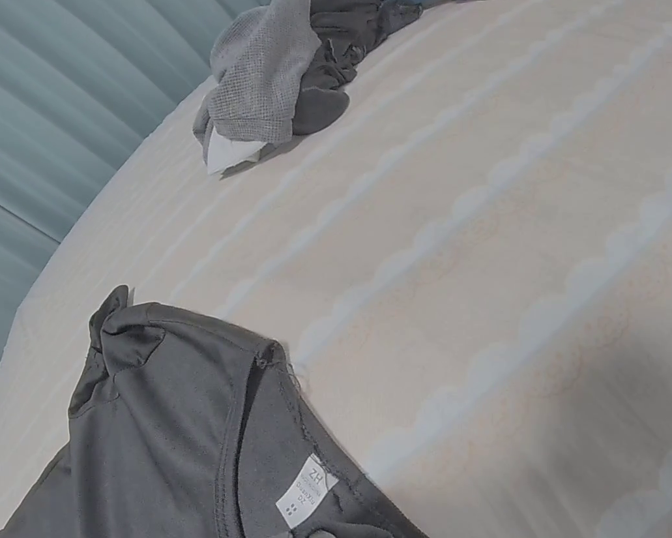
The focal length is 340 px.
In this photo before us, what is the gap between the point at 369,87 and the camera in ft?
1.12

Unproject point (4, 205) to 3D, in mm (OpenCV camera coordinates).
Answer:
(-1378, -374, 1067)

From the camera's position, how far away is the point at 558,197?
164mm

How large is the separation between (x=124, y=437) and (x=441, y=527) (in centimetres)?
23.7

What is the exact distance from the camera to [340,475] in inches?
5.01

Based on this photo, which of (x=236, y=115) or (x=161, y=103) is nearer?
(x=236, y=115)

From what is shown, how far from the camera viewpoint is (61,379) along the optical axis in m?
0.36

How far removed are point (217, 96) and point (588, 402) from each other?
0.36 meters

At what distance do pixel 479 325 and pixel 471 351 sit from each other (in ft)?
0.04

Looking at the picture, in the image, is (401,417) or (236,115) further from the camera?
(236,115)

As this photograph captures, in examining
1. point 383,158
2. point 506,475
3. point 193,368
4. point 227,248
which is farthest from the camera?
point 227,248

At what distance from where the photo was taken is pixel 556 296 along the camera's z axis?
13.5 centimetres

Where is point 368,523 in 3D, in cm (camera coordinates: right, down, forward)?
(1.6, 9.9, 11.0)

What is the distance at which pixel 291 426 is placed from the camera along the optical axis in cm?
15.4

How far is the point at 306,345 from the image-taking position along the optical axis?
0.607 feet

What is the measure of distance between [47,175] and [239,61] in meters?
1.38

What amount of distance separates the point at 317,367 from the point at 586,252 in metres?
0.14

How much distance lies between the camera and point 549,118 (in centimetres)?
20.0

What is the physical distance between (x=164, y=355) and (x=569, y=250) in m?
0.27

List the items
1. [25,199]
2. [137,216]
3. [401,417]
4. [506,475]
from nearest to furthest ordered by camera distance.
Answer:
[506,475] < [401,417] < [137,216] < [25,199]

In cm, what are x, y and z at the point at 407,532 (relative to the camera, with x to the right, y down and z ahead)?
(3.0, 9.5, 10.0)

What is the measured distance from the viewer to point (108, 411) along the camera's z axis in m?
0.24

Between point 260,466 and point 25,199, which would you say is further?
point 25,199
